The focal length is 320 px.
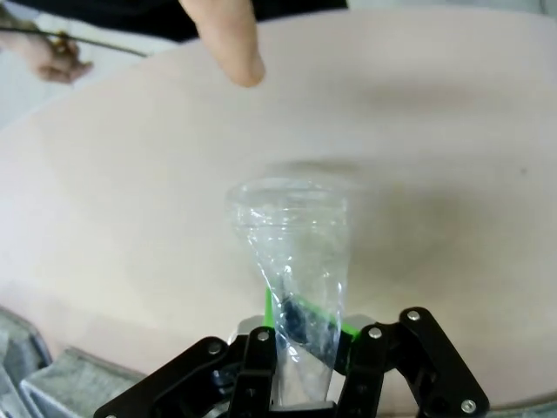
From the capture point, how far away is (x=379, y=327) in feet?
0.354

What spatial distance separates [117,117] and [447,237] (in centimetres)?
24.8

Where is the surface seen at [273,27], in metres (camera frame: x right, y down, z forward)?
(-0.001, -0.117, 0.170)

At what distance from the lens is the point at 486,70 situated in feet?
0.444

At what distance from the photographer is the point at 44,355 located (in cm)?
35.5

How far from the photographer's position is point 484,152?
14.6cm

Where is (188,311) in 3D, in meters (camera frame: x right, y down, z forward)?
(-0.067, 0.072, 0.236)

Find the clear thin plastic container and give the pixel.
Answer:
(291, 260)

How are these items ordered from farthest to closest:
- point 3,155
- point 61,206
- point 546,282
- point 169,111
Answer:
point 3,155 > point 61,206 > point 169,111 > point 546,282

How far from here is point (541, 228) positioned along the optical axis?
0.460 ft

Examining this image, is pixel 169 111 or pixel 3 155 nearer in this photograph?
pixel 169 111

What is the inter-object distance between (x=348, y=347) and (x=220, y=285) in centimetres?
12.6

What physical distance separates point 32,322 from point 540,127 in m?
0.600

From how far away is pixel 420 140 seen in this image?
157 millimetres

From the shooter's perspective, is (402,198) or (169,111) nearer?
(402,198)

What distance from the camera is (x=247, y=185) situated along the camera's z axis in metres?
0.196

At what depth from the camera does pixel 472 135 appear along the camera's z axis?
0.147 m

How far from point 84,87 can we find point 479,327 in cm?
35.7
